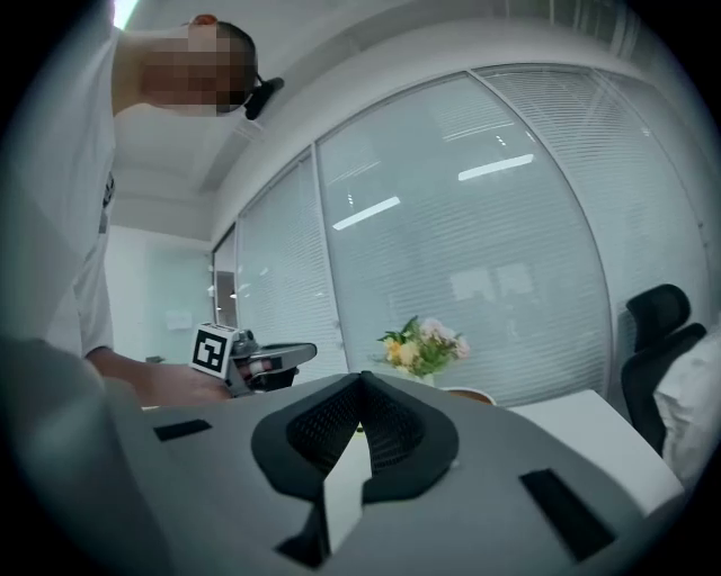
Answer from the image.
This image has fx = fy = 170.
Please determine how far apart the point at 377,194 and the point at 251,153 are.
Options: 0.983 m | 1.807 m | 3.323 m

1.807 m

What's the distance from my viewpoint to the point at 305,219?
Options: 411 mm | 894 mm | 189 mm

894 mm

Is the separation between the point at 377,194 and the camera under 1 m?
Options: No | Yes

Yes

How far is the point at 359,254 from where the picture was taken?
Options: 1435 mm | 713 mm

713 mm

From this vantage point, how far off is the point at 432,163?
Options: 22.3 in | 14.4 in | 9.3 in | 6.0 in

22.3 in

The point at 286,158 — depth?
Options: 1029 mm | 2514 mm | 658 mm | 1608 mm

1029 mm

